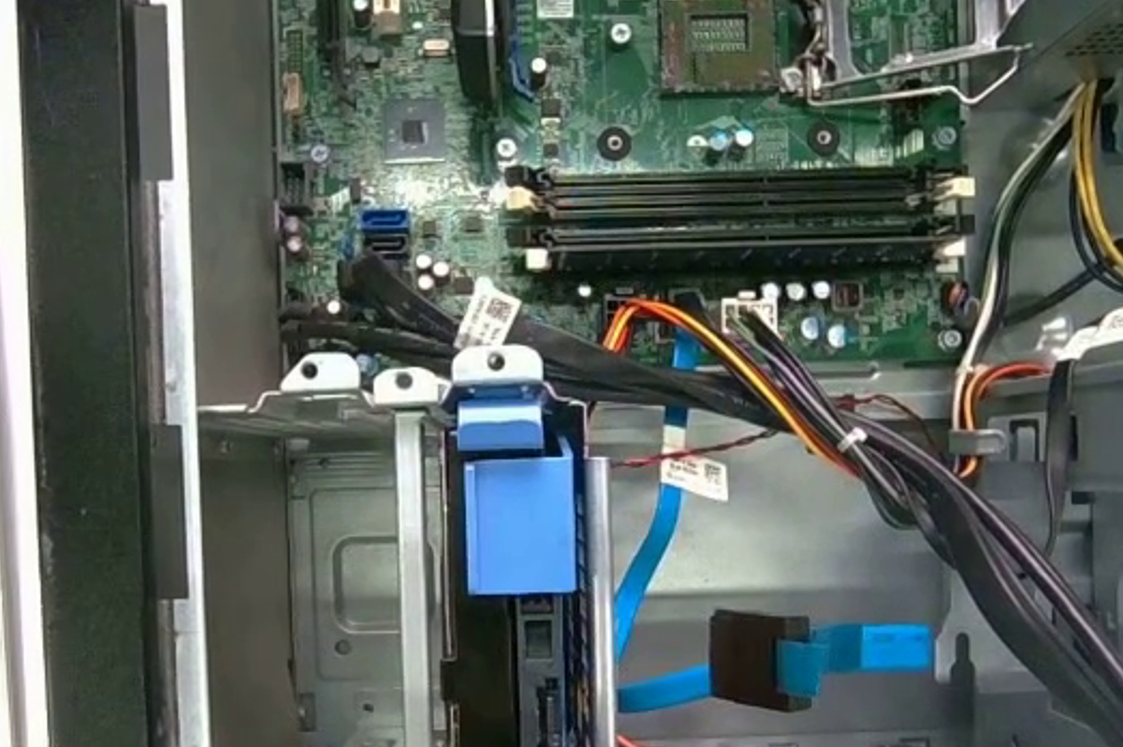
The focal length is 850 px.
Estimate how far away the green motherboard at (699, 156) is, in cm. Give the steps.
True span: about 24.5 cm
Edge pixels: (281, 148), (959, 161)
Apparent span = sqrt((959 - 281)^2 + (161 - 148)^2) = 678 px
Depth = focal length * true span / apparent span = 850 * 24.5 / 678 = 30.7 cm
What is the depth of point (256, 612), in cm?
26.4
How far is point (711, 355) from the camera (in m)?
0.267
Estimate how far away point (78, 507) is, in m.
0.149
